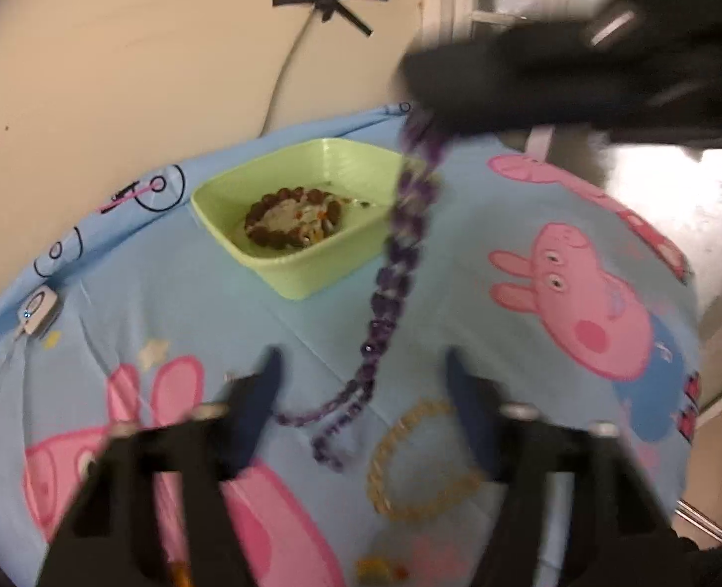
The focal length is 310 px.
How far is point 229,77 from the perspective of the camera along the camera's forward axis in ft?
0.97

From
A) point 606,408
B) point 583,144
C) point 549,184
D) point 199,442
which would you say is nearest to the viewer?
point 199,442

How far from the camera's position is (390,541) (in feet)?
0.35

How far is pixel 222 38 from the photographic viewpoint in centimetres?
25.5

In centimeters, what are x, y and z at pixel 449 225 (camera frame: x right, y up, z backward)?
(8.1, 6.2, -26.7)

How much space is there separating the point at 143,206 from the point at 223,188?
12.2cm

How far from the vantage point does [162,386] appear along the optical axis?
16.2 centimetres

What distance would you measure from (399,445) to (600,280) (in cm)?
22.9

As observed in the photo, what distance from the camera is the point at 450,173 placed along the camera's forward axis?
0.34m

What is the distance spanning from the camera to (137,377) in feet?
0.54

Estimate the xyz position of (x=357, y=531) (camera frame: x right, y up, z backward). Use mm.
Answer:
(-2, -112, -112)

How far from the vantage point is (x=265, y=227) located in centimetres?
25.2

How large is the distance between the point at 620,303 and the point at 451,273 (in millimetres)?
164

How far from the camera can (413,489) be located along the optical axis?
12.5 cm

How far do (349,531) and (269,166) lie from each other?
0.31 m

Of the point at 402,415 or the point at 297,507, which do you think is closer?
the point at 297,507

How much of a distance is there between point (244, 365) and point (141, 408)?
0.08m

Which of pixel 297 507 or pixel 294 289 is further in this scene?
pixel 294 289

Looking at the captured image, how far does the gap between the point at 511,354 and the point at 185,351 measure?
0.21m

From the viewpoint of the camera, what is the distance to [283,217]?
10.41 inches

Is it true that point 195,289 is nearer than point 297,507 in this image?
No

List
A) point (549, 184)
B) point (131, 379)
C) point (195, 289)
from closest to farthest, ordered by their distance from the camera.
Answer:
point (131, 379) → point (195, 289) → point (549, 184)

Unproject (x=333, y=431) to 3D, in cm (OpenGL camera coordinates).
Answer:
(-1.4, -7.2, -14.8)
